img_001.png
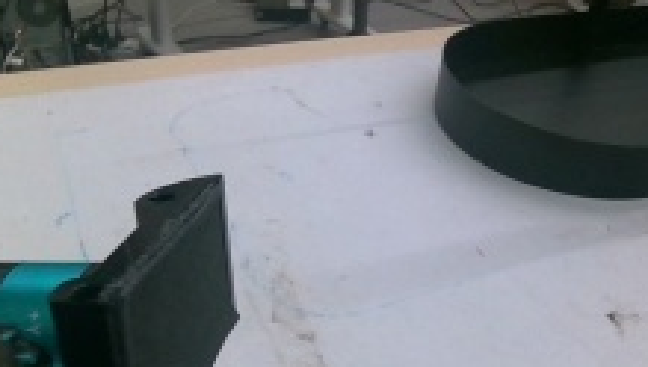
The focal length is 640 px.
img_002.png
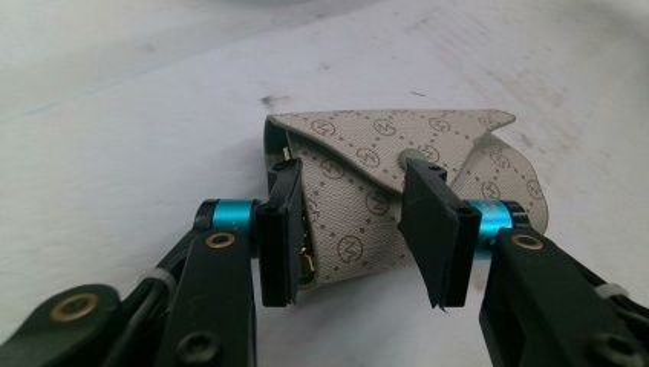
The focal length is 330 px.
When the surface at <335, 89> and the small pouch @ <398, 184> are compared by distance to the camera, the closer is the small pouch @ <398, 184>.
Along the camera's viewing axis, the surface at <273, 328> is 4in out.
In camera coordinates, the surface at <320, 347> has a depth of 4in.
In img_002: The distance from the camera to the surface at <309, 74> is 7in.
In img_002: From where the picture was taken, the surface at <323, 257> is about 4in away.
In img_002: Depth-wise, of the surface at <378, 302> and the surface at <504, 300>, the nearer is the surface at <504, 300>.
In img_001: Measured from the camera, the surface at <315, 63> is 16in away.
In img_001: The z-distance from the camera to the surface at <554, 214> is 11in.
